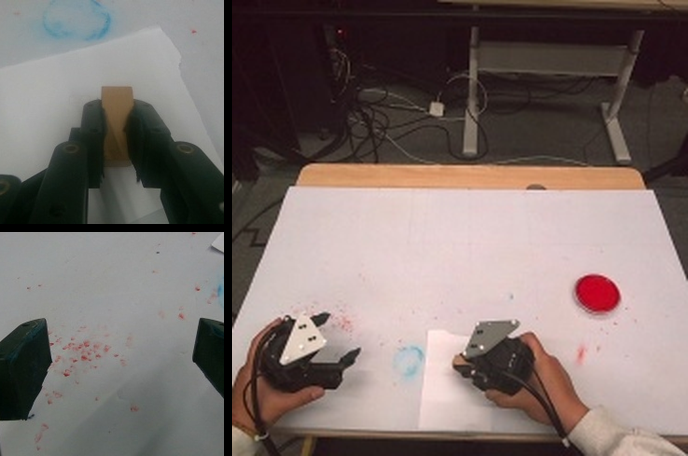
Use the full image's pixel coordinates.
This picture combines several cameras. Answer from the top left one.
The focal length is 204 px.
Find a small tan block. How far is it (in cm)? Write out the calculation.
Position in the image: (117, 116)
Opposite edges: (117, 87), (117, 166)
Apparent size = 166 - 87 = 79 px
Physical size ≈ 3.7 cm
Depth = focal length · physical size / apparent size = 204 · 3.7 / 79 = 9.6 cm
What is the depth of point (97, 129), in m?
0.077
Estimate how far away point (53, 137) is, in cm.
11.0
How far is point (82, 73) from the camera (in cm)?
12.7
